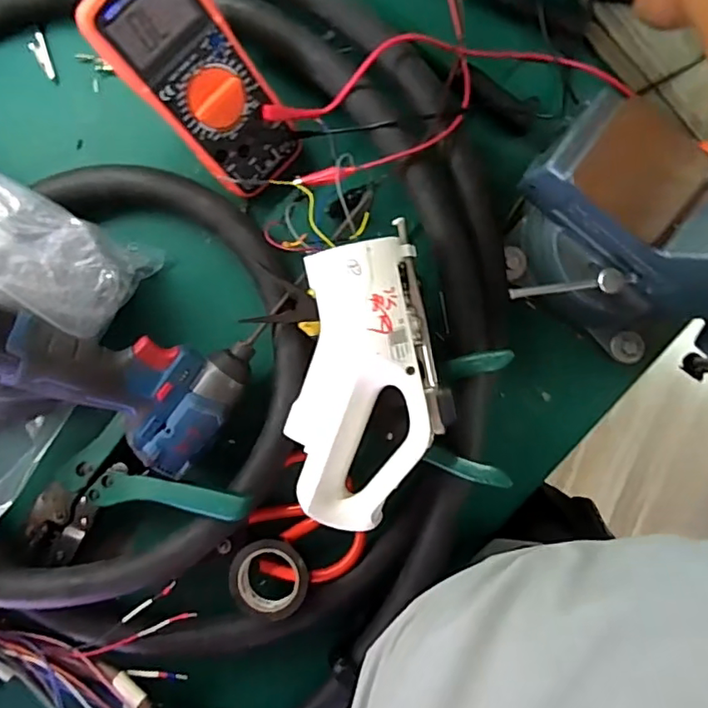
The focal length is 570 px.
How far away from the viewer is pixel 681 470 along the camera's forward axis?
1387 mm

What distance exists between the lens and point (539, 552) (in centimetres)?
39.9

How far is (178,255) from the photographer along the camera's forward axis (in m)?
0.508

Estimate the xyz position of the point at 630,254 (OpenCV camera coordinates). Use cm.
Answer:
(21.2, -7.5, 42.9)

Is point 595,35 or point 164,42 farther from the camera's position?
point 595,35

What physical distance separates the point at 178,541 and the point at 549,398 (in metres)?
0.353

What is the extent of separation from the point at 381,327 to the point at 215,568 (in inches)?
10.88

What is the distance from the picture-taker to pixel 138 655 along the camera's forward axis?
0.489 m

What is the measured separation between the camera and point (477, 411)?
1.519ft

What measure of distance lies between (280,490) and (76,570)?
174 millimetres

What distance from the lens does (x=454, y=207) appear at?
460 mm

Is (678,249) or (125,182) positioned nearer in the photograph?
(678,249)

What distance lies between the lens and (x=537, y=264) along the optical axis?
49.2cm

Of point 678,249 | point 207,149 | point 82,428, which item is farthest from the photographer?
point 82,428

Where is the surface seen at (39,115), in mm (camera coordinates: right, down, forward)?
(-263, -199, 494)

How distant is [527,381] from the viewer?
522 mm

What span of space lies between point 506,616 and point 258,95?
0.412 meters

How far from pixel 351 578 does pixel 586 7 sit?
0.542 metres

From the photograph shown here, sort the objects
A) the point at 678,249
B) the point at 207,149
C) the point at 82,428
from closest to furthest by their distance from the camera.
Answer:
the point at 678,249
the point at 207,149
the point at 82,428

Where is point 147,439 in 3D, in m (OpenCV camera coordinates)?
(-0.162, 0.070, 0.451)

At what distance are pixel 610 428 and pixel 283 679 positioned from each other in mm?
1075

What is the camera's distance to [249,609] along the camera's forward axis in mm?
480

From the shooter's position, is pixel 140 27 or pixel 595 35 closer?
pixel 140 27
